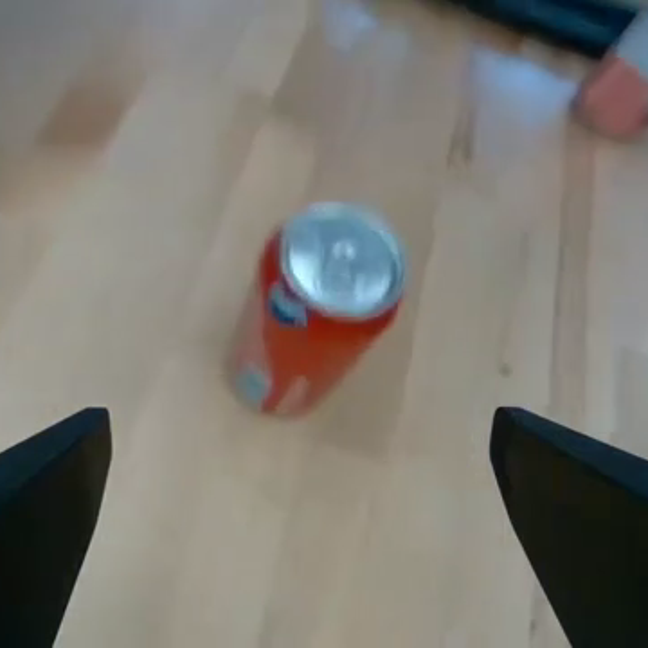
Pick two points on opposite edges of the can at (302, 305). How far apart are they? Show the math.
Physical span ≈ 5.7 cm
Endpoints: (252, 289), (382, 332)
Span in the image = √((382 - 252)² + (332 - 289)²) = 137 px
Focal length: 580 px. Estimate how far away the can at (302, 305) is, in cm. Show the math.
Depth = focal length · physical span / span in the image = 580 · 5.7 / 137 = 24.1 cm
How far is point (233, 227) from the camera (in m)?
0.39
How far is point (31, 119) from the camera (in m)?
0.40
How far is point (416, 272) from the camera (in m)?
0.39
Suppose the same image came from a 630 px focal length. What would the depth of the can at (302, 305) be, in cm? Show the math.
Depth = focal length · physical span / span in the image = 630 · 5.7 / 137 = 26.2 cm
